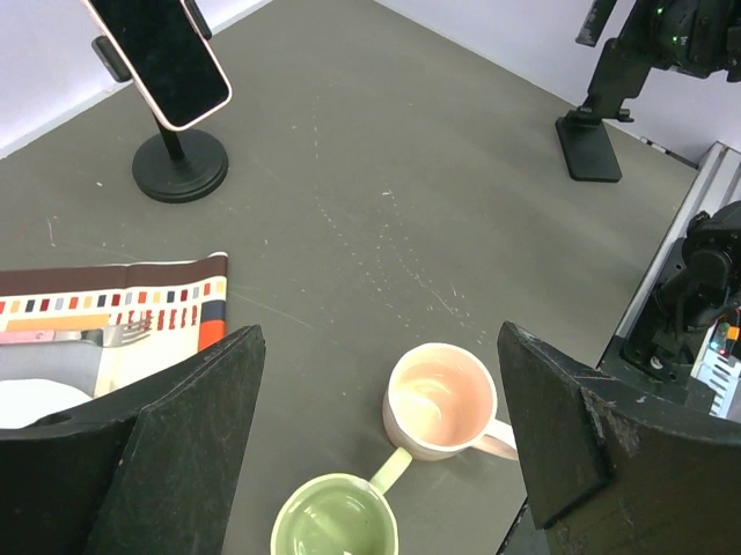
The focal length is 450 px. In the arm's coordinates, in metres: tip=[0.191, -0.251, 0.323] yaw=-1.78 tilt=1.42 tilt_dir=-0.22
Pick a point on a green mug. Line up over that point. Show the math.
Green mug: at (338, 513)
Going straight down, the gripper lands at: (357, 474)
Error right in the picture ≈ -0.015 m
Error up in the picture ≈ -0.033 m
Picture right, in the arm's axes = (cos(yaw), sin(yaw)) = (cos(-1.78), sin(-1.78)) = (-0.208, -0.978)
Picture up, in the arm's axes = (-sin(yaw), cos(yaw)) = (0.978, -0.208)
Move = error right × picture right + error up × picture up = -0.015 × (-0.208, -0.978) + (-0.033) × (0.978, -0.208) = (-0.029, 0.022) m
Goal = tip + move = (0.191, -0.251) + (-0.029, 0.022) = (0.162, -0.229) m
Length of the move = √((-0.029)² + 0.022²) = 0.036 m
Lined up before the move (within 0.02 m)? 0.036 ≥ 0.02, so no
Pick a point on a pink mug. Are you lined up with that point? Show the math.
Pink mug: at (441, 393)
Going straight down, the gripper lands at: (357, 474)
Error right in the picture ≈ 0.081 m
Error up in the picture ≈ 0.073 m
Picture right, in the arm's axes = (cos(yaw), sin(yaw)) = (cos(-1.78), sin(-1.78)) = (-0.208, -0.978)
Picture up, in the arm's axes = (-sin(yaw), cos(yaw)) = (0.978, -0.208)
Move = error right × picture right + error up × picture up = 0.081 × (-0.208, -0.978) + 0.073 × (0.978, -0.208) = (0.055, -0.094) m
Goal = tip + move = (0.191, -0.251) + (0.055, -0.094) = (0.246, -0.345) m
Length of the move = √(0.055² + (-0.094)²) = 0.109 m
Lined up (within 0.02 m)? 0.109 ≥ 0.02, so no
